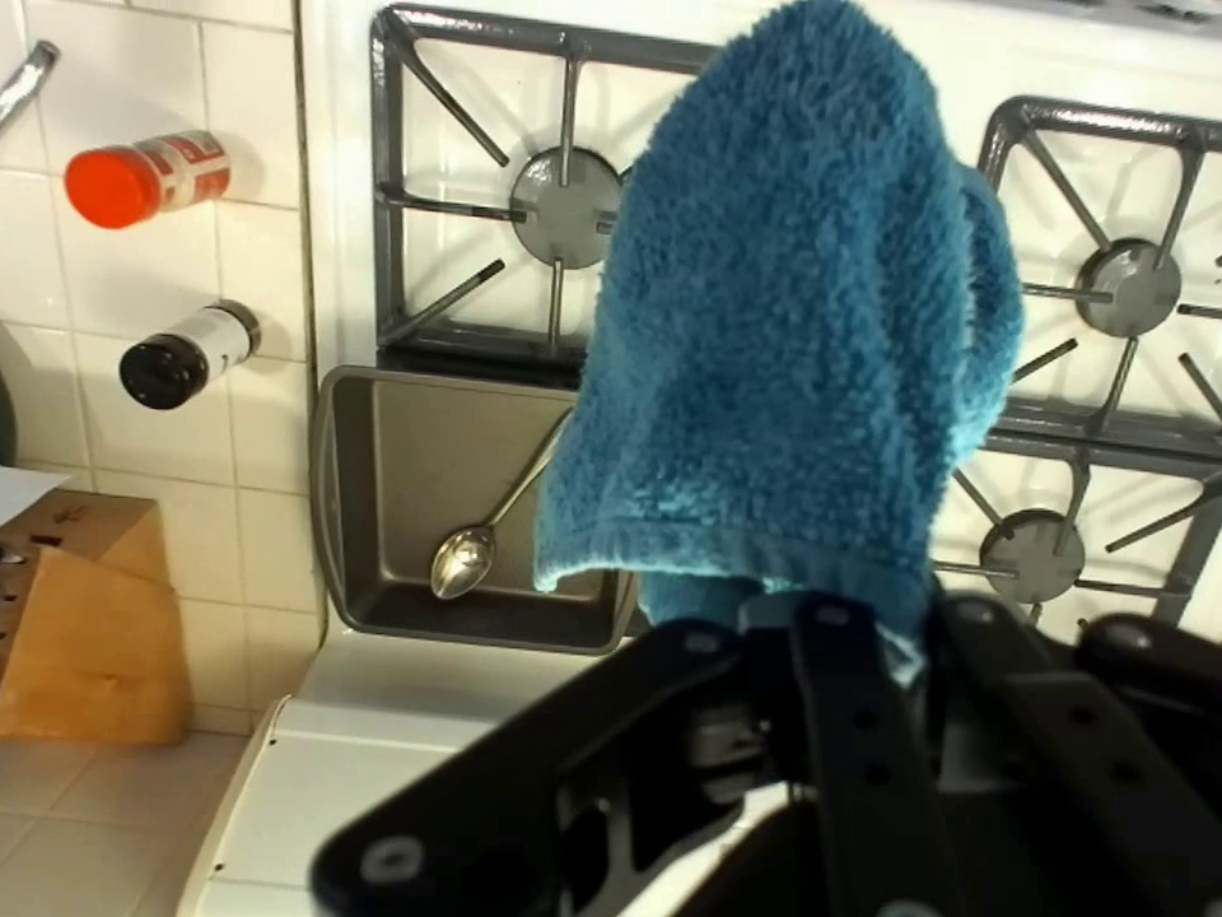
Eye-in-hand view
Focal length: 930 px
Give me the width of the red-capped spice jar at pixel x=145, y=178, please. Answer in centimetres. 4.6 centimetres
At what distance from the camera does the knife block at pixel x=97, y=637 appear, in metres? 0.668 metres
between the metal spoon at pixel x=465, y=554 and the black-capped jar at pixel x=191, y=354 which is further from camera the metal spoon
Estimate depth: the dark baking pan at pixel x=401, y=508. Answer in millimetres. 723 millimetres
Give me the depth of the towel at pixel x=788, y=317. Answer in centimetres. 13.7 centimetres
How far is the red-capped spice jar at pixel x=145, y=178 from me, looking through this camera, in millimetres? 534 millimetres
